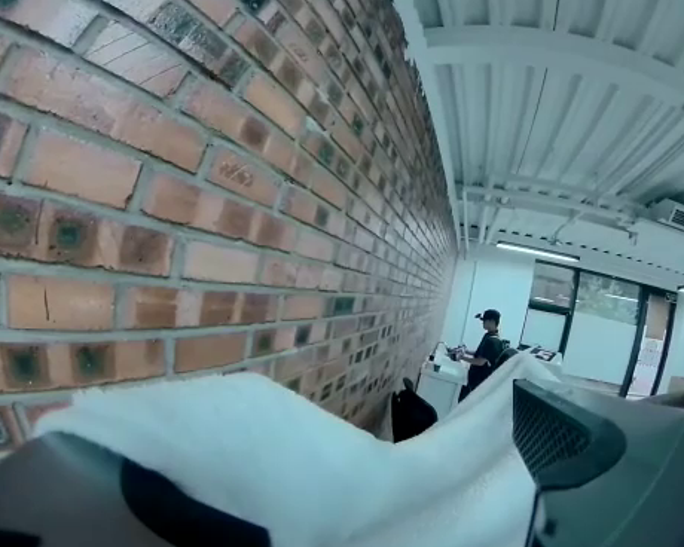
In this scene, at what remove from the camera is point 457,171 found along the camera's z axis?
6.700ft

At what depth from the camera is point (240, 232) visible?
0.308 m

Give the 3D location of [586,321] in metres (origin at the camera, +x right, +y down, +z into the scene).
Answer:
(4.387, 0.898, 2.564)

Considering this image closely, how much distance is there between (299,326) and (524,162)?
7.323 ft

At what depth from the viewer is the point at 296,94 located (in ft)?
1.041

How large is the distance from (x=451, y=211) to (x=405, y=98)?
158.8 centimetres

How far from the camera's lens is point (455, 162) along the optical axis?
74.97 inches

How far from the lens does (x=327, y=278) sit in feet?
1.653

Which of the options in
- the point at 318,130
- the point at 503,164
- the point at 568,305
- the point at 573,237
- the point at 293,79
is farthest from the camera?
the point at 568,305

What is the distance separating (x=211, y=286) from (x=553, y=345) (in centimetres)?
490.2

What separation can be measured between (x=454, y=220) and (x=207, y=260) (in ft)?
8.336

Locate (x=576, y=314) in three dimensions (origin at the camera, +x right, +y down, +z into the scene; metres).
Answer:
(4.197, 0.755, 2.693)

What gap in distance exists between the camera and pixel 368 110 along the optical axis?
0.487 metres

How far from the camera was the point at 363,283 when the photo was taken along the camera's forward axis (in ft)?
2.148

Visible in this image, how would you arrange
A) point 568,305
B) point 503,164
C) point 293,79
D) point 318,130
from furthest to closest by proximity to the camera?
point 568,305 → point 503,164 → point 318,130 → point 293,79

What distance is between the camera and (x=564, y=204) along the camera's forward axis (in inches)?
55.19

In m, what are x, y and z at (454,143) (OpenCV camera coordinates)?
(0.935, -1.157, 1.635)

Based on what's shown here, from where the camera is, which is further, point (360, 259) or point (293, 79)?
point (360, 259)

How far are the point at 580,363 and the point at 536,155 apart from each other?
4046 mm

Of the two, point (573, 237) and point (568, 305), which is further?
point (568, 305)

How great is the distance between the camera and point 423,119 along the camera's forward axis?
83.0 centimetres

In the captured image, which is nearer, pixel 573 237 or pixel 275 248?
pixel 275 248

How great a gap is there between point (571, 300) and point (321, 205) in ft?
15.693
